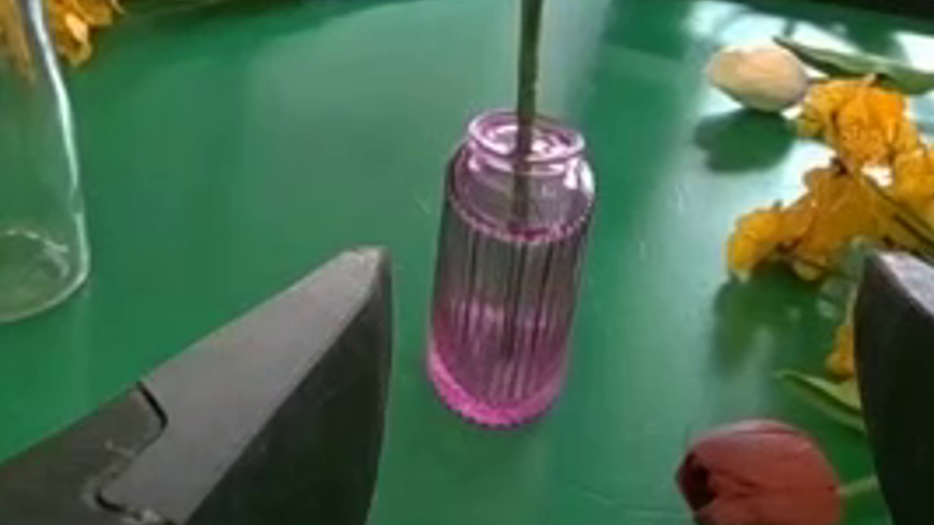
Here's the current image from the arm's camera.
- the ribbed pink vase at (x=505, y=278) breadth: 0.039 meters
